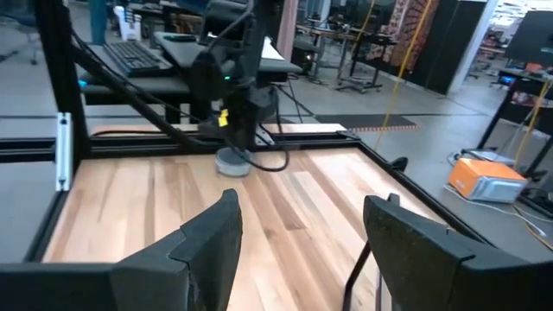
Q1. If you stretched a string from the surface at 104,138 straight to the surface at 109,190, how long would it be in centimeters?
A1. Roughly 17.5 centimetres

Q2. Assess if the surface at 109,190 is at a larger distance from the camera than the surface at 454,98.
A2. Nope

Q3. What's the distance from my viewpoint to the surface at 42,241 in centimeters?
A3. Roughly 40.3 centimetres

